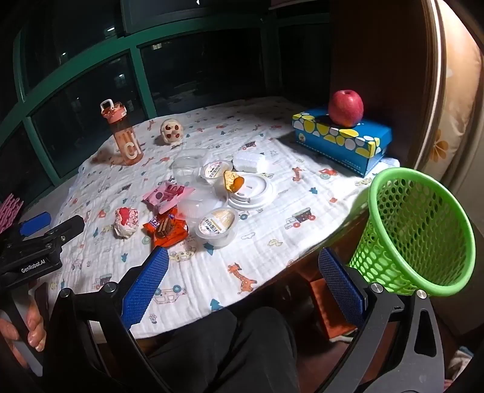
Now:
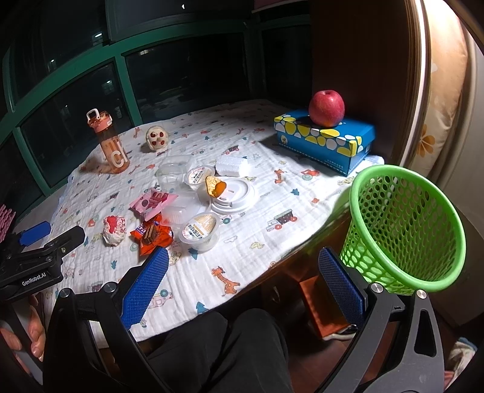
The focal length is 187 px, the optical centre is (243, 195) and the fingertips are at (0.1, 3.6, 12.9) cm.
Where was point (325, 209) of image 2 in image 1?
[343, 209]
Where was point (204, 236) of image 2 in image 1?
[222, 231]
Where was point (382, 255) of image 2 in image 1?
[399, 257]
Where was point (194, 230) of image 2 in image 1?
[211, 225]
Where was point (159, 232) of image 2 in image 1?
[174, 225]
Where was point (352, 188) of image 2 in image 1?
[371, 189]
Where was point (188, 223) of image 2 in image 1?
[205, 218]
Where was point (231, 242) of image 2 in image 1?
[248, 239]
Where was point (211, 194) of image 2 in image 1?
[229, 189]
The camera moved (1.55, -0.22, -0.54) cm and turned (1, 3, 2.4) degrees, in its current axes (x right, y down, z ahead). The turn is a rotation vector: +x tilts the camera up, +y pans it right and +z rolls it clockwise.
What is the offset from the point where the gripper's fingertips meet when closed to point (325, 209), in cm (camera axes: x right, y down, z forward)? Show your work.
Match in image 1: (343, 209)
Lens distortion: too large to triangulate
Depth ~ 30.2 cm
Right of the camera ~ 14.2 cm
Down from the camera ~ 2.4 cm
From the fingertips = (right, down, depth) - fingertips = (14.2, 2.4, 30.2) - (0.1, 3.6, 12.9) = (14.1, -1.2, 17.3) cm
Between the fingers? no
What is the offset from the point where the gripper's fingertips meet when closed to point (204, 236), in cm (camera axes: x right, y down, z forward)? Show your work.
Match in image 1: (222, 231)
Lens distortion: small
Without the rotation = (222, 231) rotated by (-1, -3, -2.4) degrees = (214, 236)
Disparity in x = 214 - 204 = 10 px
Pixels from centre = 214 - 243 = -29 px
Depth = (focal length * move right - pixels from centre * move ahead) / disparity = (187 * 1.55 - (-29) * (-0.54)) / 10 = (289.85 - 15.66) / 10 = 274.19 / 10 = 27.4 cm
Right of the camera ~ -5.9 cm
Down from the camera ~ 6.2 cm
From the fingertips = (right, down, depth) - fingertips = (-5.9, 6.2, 27.4) - (0.1, 3.6, 12.9) = (-6.0, 2.6, 14.5) cm
Between the fingers? no
